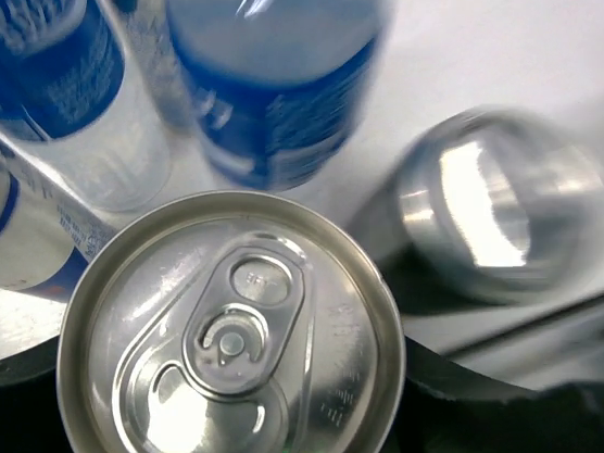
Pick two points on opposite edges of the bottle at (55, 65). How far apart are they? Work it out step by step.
Physical span ≈ 5.9 cm
Edges: (3, 129), (105, 6)
Apparent span = √((105 - 3)² + (129 - 6)²) = 160 px
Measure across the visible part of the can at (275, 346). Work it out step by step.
Physical span ≈ 6.0 cm
Edges: (60, 346), (403, 346)
Apparent span = 403 - 60 = 343 px
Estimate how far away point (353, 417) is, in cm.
6.7
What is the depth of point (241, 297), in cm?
6.8
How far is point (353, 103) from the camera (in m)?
0.12
